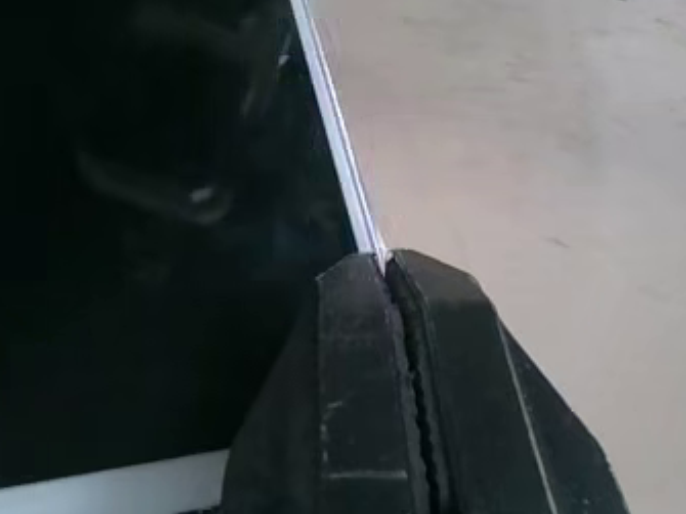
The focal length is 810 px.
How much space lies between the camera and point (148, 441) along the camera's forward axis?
8.8 centimetres

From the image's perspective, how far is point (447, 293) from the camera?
8.2 cm

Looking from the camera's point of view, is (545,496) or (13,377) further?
(13,377)

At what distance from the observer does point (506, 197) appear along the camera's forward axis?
135 millimetres

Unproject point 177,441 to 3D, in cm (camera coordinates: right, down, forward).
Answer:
(-1.8, 2.0, 8.9)

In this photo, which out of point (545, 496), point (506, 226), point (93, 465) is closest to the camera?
point (545, 496)

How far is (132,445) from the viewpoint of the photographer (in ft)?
0.288

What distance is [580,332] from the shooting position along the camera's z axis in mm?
125

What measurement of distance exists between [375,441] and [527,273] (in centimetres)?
7.0

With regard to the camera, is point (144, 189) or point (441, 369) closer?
point (441, 369)

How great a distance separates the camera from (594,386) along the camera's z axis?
0.397 ft

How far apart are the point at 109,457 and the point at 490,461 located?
0.145ft

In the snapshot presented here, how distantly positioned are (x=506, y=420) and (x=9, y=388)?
0.054 m

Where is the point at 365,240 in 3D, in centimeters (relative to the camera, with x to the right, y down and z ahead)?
(0.3, -0.2, 10.9)

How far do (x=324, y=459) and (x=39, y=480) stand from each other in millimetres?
38

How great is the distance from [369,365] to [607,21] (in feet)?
0.401

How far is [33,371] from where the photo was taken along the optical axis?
0.089 m

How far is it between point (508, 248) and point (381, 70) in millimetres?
39

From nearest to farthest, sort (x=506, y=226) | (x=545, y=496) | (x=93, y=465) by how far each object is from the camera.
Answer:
1. (x=545, y=496)
2. (x=93, y=465)
3. (x=506, y=226)

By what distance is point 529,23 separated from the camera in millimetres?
159

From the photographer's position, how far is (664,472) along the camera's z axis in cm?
11.7

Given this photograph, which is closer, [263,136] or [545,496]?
[545,496]

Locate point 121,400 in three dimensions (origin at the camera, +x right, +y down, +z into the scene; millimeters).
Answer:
(-25, 16, 90)
